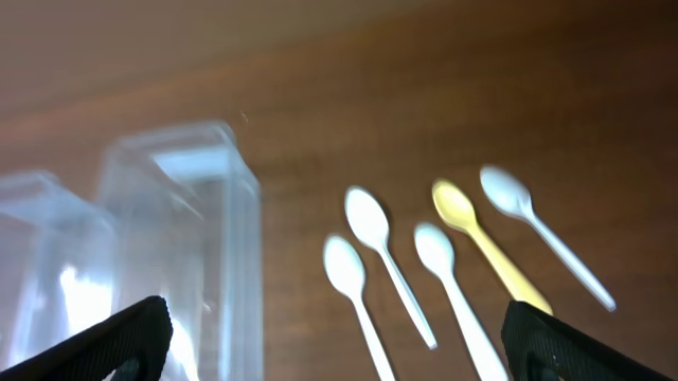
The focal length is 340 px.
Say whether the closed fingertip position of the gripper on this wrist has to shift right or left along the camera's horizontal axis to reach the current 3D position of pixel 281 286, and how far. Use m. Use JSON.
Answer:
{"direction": "left", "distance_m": 0.056}

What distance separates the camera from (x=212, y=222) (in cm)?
39.4

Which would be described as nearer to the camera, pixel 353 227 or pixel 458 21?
pixel 353 227

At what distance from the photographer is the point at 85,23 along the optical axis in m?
0.415

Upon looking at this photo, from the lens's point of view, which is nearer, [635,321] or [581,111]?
[635,321]

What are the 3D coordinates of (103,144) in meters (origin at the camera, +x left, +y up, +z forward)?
(0.317, 0.061, 0.464)

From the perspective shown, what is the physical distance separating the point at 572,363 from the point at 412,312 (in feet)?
0.898

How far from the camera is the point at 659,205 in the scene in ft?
1.091

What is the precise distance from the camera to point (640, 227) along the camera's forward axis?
327 mm

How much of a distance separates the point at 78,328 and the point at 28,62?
35.8 centimetres

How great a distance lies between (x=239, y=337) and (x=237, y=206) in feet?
0.459

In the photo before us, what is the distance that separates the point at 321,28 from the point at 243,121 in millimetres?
172

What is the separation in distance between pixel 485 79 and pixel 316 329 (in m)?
0.347

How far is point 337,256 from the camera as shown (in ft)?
1.178

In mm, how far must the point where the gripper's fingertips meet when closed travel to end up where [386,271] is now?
261

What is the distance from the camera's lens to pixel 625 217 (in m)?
0.332

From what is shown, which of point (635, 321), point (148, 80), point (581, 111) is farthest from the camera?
point (148, 80)

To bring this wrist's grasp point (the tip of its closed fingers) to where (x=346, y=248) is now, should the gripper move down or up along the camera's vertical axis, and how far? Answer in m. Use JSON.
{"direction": "down", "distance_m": 0.027}

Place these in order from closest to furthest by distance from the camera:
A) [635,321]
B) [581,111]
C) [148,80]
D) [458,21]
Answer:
[635,321] < [581,111] < [458,21] < [148,80]

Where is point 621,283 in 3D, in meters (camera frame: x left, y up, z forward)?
(-0.262, -0.086, 0.311)

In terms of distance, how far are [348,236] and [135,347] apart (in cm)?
29.3

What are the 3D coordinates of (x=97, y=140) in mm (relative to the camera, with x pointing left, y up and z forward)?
(327, 68, 469)

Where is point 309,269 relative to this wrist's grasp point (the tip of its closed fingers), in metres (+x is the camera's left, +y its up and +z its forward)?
(0.027, -0.048, 0.263)

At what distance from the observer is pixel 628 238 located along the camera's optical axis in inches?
12.79

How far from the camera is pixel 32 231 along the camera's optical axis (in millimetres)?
427

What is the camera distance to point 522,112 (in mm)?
392
